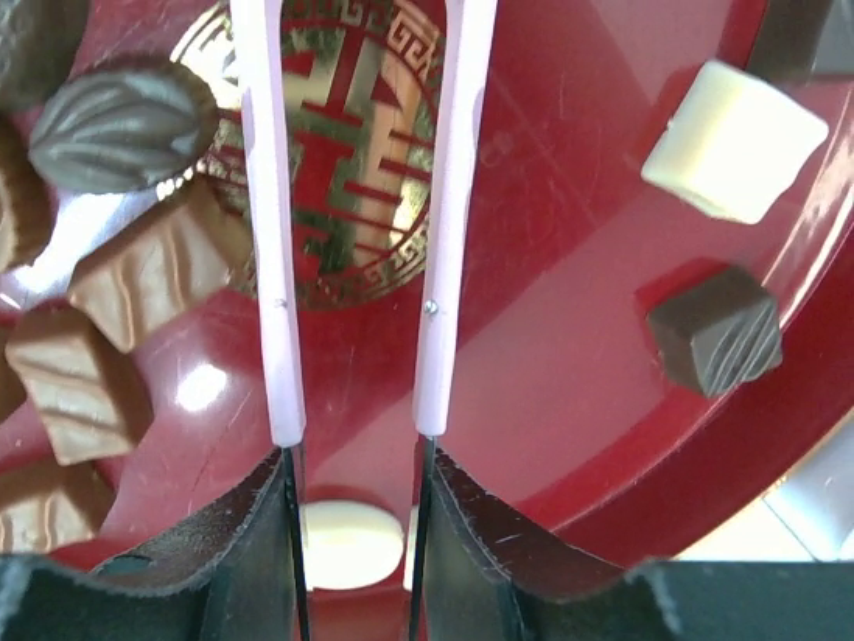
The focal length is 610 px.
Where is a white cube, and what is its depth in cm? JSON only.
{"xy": [738, 140], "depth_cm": 12.8}
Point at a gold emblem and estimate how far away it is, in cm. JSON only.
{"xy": [361, 58], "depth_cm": 12.2}
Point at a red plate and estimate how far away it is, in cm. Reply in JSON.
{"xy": [568, 420], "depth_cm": 18.0}
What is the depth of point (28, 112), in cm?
11.4
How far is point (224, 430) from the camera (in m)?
0.165
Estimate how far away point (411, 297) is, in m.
0.152
